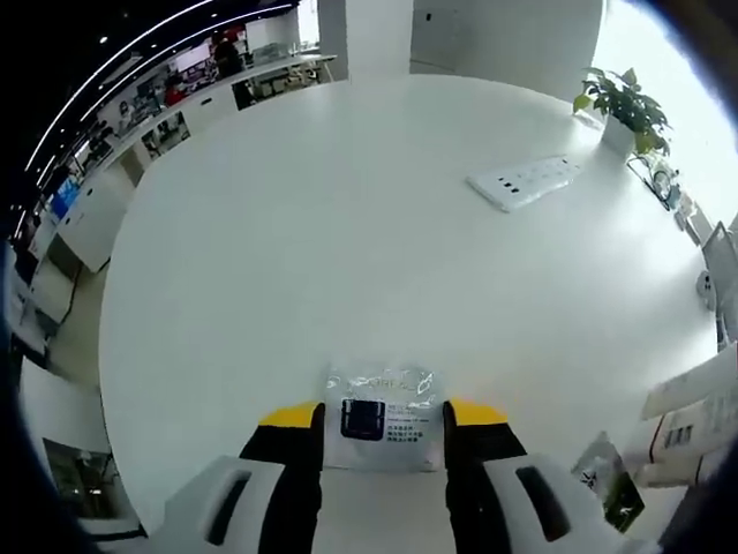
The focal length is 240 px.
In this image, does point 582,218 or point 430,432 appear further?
point 582,218

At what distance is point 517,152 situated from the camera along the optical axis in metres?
0.264

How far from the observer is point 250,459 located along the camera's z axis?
57 millimetres

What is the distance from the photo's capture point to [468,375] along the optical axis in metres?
0.130

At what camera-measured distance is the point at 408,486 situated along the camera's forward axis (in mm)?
100

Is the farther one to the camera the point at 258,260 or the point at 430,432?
the point at 258,260

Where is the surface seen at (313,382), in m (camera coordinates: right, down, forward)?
(-0.038, 0.051, 0.128)

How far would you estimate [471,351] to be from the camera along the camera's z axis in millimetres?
137

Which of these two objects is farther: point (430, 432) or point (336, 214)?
point (336, 214)

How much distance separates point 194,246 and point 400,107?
1.229 feet

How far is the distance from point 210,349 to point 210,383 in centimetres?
2.4

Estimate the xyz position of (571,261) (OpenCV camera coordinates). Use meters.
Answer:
(0.174, -0.028, 0.171)

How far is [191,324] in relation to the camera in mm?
142

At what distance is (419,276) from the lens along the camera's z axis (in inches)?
6.36

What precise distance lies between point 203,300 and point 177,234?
113 mm

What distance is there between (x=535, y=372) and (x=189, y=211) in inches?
14.17

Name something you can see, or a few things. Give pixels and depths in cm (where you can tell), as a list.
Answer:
- white power strip (527, 181): 22.6 cm
- wide white round bench (346, 231): 18.1 cm
- clear sachet (382, 432)
- potted plant (626, 106)

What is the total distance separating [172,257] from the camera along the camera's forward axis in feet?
0.571
